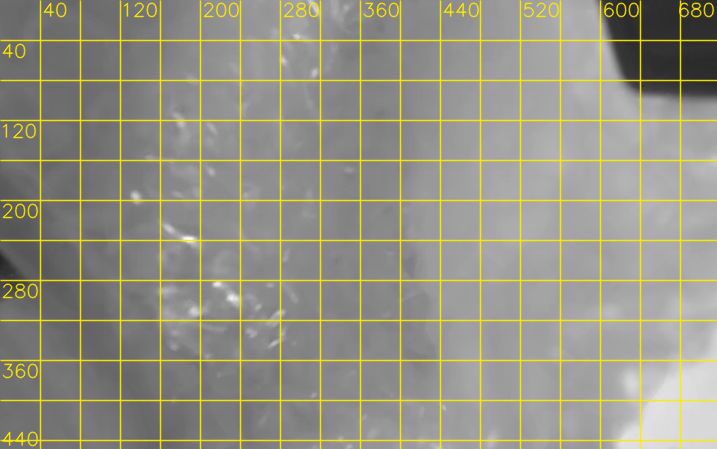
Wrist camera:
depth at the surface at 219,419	121 mm.
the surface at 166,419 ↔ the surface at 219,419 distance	9 mm.
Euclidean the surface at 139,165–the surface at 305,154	27 mm.
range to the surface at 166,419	122 mm.
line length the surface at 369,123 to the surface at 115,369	62 mm.
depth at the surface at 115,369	119 mm.
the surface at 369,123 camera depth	108 mm.
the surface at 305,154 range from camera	108 mm.
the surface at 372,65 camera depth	105 mm.
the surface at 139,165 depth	110 mm.
